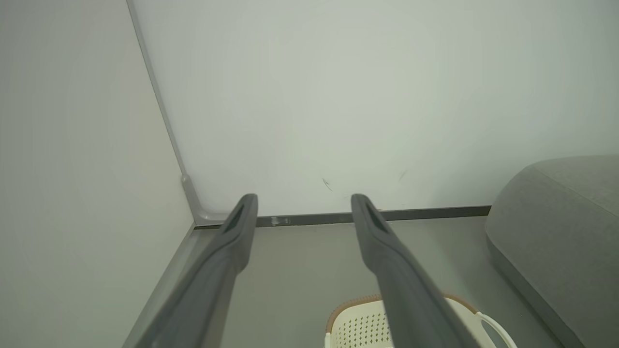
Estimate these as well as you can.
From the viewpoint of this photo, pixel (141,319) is 59.9 centimeters away.
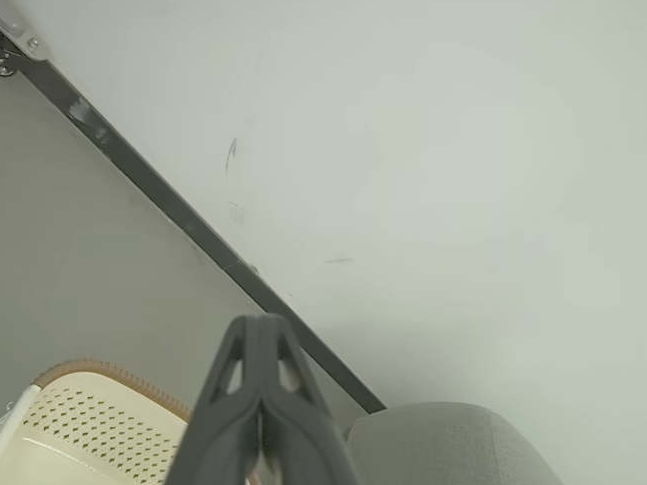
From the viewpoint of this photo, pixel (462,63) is 72.9 centimeters away.
